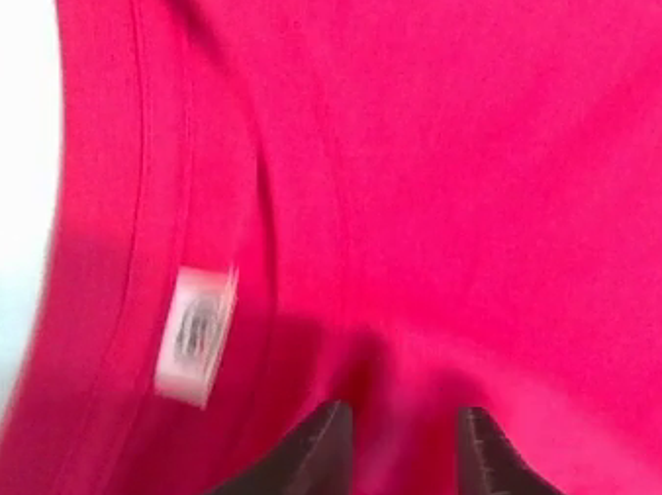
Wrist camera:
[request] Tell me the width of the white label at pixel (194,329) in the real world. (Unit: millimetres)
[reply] Approximately 15 mm
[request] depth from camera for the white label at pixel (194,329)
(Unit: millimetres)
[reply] Approximately 188 mm
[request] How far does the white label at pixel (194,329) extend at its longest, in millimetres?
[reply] Approximately 32 mm
